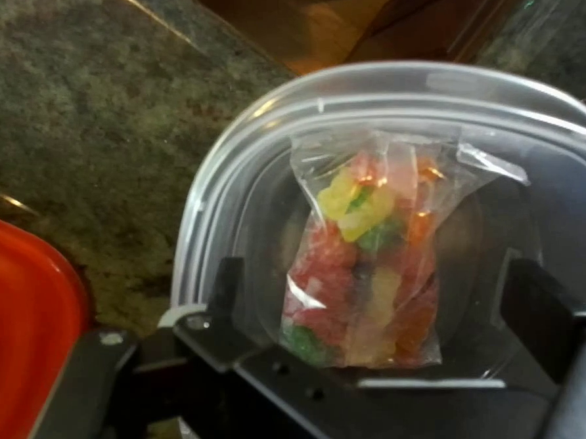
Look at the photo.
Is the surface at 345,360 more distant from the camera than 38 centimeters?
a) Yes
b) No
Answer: b)
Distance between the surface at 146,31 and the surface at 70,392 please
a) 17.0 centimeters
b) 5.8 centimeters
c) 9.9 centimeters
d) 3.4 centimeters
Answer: a)
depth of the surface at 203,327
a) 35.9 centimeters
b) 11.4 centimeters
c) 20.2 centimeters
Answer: b)
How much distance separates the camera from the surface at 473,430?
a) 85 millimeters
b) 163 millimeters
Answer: a)
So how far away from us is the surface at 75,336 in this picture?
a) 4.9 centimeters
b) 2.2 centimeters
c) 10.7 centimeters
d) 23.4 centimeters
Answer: d)
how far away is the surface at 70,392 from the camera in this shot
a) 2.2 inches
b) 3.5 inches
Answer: b)
